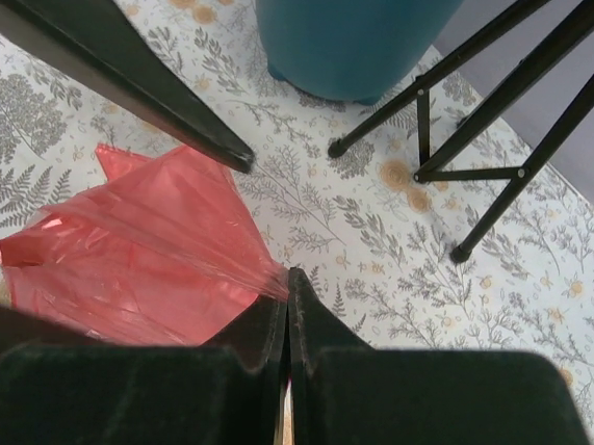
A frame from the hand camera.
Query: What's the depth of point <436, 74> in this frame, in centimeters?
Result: 32 centimetres
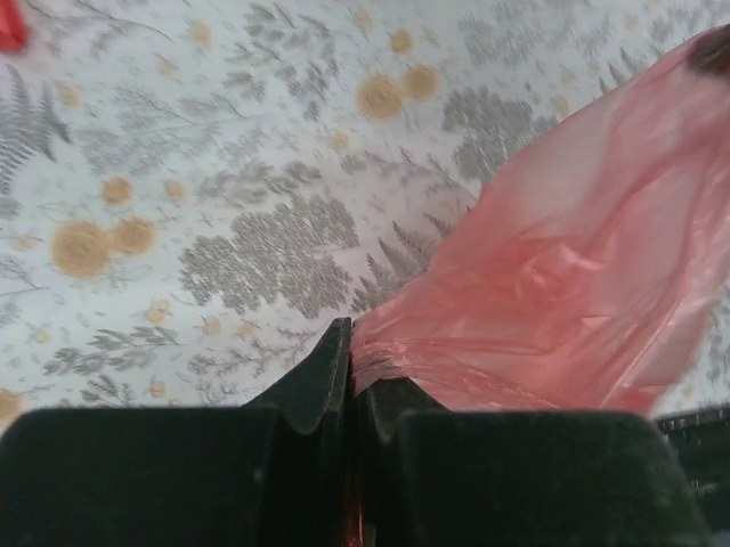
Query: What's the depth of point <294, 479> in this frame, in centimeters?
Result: 5 centimetres
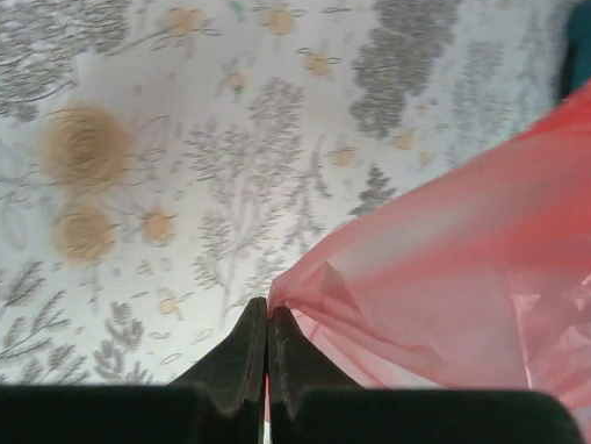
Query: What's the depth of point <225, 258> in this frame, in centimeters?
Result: 27 centimetres
